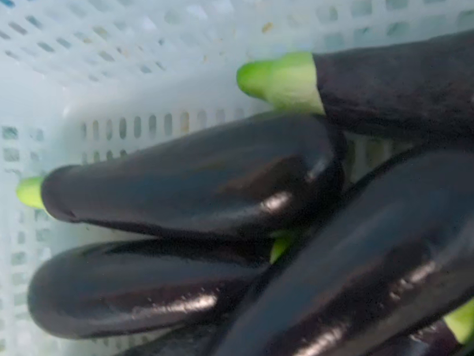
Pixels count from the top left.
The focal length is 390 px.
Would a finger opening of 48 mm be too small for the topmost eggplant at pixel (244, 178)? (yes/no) No.
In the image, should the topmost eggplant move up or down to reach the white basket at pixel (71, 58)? Up.
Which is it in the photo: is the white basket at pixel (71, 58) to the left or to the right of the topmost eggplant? Left.
